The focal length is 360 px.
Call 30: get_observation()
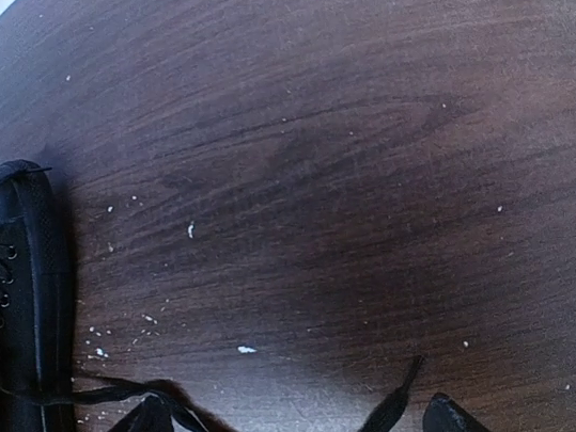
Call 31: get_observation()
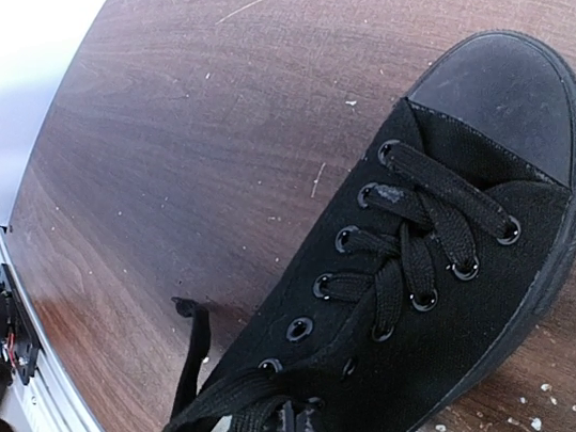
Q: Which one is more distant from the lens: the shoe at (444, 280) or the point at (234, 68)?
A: point at (234, 68)
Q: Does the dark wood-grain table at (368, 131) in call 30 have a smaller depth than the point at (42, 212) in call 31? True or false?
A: True
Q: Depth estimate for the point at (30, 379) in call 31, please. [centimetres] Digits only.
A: 31.7
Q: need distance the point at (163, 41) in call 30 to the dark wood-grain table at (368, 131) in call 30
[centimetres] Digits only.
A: 16.6
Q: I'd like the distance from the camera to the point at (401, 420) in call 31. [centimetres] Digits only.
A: 10.2
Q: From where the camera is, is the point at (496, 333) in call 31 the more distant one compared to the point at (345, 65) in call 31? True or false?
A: False
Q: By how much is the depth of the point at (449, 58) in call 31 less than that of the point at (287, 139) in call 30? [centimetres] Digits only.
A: 6.9
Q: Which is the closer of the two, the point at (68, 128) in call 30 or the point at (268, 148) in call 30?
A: point at (268, 148) in call 30
